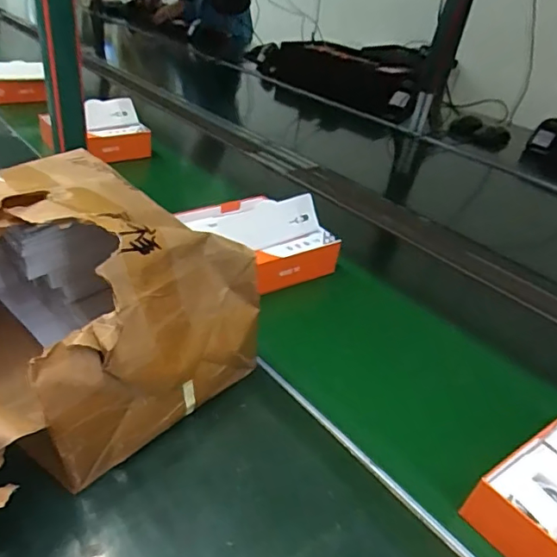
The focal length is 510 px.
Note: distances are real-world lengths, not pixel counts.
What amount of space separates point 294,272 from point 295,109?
1.271 m

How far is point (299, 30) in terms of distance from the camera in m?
1.924

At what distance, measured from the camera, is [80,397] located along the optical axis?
0.386 metres

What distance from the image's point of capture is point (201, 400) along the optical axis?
0.507m

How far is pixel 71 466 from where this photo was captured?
40.9 centimetres

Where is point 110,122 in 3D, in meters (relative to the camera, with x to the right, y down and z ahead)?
(-0.347, -0.316, 1.042)

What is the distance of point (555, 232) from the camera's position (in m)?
1.336

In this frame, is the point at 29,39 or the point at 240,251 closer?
the point at 240,251

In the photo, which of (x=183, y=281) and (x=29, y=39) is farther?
(x=29, y=39)

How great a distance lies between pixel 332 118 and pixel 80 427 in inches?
58.90

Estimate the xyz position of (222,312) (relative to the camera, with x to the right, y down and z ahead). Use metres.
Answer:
(-0.058, 0.035, 0.503)

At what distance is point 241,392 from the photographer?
542mm

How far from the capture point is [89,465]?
0.423 meters

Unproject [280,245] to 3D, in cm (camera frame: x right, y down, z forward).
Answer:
(0.0, -4.4, 72.4)

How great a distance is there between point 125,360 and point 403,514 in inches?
10.94

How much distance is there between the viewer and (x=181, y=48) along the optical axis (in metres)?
2.284

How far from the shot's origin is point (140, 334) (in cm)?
43.1

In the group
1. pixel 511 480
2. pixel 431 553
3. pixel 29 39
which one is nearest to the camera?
pixel 431 553

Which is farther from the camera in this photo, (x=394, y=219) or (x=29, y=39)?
(x=29, y=39)

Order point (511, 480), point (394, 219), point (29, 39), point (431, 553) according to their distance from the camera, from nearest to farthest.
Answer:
point (431, 553) → point (511, 480) → point (394, 219) → point (29, 39)

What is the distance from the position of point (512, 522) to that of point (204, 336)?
0.995ft

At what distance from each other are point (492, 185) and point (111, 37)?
73.91 inches

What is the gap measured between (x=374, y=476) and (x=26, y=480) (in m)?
0.325
